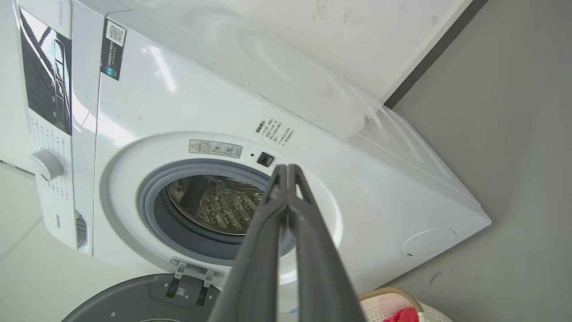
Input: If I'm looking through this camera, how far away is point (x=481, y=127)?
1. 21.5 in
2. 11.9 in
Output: 1
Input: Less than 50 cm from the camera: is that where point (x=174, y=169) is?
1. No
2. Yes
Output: 2
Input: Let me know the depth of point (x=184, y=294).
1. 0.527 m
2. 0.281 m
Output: 1
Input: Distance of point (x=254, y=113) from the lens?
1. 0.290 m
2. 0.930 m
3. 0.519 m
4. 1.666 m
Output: 1
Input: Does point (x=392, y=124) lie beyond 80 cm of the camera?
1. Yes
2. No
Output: 2
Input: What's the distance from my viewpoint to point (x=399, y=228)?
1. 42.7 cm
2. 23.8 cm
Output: 1
